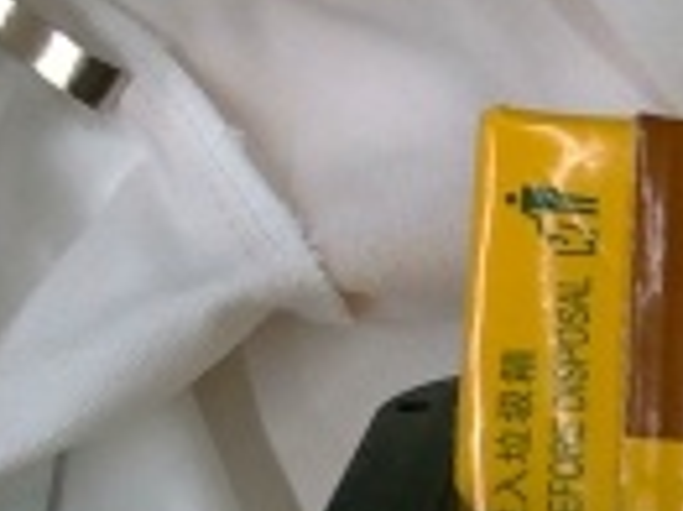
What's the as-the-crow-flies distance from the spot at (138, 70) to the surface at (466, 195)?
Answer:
Approximately 6.3 centimetres.
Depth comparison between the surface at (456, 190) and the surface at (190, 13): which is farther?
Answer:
The surface at (190, 13).
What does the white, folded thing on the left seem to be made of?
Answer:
It seems to be made of fabric.
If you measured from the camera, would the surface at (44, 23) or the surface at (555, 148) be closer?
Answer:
The surface at (555, 148).
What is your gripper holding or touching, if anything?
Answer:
I can't tell for sure, but the dark part at the bottom, which may be my gripper, seems to be next to or touching a yellow and brown package with printed text.
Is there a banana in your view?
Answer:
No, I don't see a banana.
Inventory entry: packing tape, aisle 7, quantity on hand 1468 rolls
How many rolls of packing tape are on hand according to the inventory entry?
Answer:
1468 rolls
